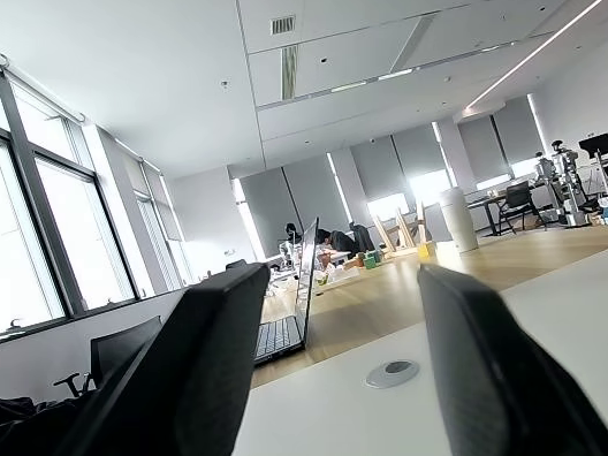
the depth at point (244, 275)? 3.3 inches
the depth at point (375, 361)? 14.8 inches
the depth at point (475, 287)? 2.7 inches
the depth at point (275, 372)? 19.7 inches
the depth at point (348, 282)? 39.1 inches
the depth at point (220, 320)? 2.7 inches
